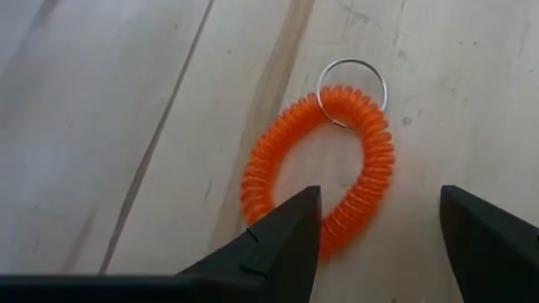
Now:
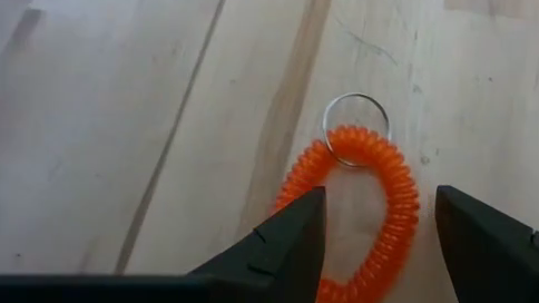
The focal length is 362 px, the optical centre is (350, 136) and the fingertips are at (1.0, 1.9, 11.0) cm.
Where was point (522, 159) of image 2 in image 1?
[504, 119]
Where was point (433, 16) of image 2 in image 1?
out of view
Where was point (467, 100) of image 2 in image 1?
[451, 64]
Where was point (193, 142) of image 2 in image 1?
[189, 107]
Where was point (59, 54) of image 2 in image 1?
[74, 31]
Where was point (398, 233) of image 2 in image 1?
[371, 185]
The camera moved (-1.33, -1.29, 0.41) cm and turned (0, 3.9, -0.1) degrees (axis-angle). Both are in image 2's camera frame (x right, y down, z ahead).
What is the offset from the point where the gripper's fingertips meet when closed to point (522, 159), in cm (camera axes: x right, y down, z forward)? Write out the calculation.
In image 1: (504, 119)
Lens distortion: small
Corrected for the turn = (504, 119) rotated by (0, -3.9, 0.1) degrees = (476, 120)
Parallax in x = 476 - 522 = -46 px
Pixels from centre = 476 - 350 = 126 px
Depth = (focal length * move right - pixels from centre * move ahead) / parallax = (362 * (-1.33) - 126 * 0.41) / (-46) = (-481.46 - 51.66) / (-46) = -533.12 / (-46) = 11.6 cm
Right of the camera = (x - centre x) * depth / focal length = (522 - 350) * 11.6 / 362 = 5.5 cm
Down from the camera = (y - centre y) * depth / focal length = (159 - 136) * 11.6 / 362 = 0.7 cm
From the fingertips = (right, down, depth) - fingertips = (5.5, 0.7, 11.6) - (1.0, 1.9, 11.0) = (4.5, -1.2, 0.6) cm
Between the fingers? maybe
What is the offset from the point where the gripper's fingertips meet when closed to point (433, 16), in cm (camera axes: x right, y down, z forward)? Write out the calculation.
In image 1: out of view, so can't triangulate
Depth: about 13.5 cm
Right of the camera = (x - centre x) * depth / focal length = (433 - 350) * 13.5 / 362 = 3.1 cm
Down from the camera = (y - centre y) * depth / focal length = (16 - 136) * 13.5 / 362 = -4.5 cm
From the fingertips = (right, down, depth) - fingertips = (3.1, -4.5, 13.5) - (1.0, 1.9, 11.0) = (2.1, -6.4, 2.5) cm
Between the fingers? no
